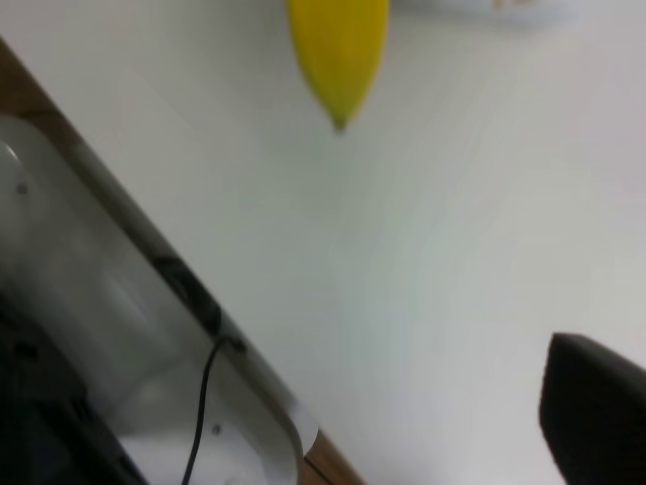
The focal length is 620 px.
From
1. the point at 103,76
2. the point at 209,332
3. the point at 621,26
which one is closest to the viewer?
the point at 621,26

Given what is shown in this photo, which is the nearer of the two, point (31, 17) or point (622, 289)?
point (622, 289)

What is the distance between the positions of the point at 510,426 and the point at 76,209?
1.299 ft

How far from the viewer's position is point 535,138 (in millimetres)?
364

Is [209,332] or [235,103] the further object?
[209,332]

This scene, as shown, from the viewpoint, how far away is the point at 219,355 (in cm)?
52.7

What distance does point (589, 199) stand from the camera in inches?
14.23

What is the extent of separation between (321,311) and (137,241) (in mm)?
230

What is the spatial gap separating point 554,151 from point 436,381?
15.2 cm

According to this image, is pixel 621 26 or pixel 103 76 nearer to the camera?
pixel 621 26

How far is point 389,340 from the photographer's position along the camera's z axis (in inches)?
14.85

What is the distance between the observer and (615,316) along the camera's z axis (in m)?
0.362

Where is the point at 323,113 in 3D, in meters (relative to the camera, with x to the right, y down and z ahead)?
(-0.004, -0.086, 0.377)

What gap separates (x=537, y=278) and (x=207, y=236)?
0.201m

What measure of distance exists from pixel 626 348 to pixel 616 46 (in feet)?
0.567

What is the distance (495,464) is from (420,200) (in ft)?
0.537

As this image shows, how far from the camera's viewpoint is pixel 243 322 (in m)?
0.387

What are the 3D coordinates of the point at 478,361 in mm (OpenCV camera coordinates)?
(89, 63, 371)

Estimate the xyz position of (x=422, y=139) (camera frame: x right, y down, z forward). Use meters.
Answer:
(0.056, -0.069, 0.371)

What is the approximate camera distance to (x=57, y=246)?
0.544 m

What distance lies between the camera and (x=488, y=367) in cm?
37.1

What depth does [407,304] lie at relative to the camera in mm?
375

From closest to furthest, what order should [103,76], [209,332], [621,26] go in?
[621,26]
[103,76]
[209,332]
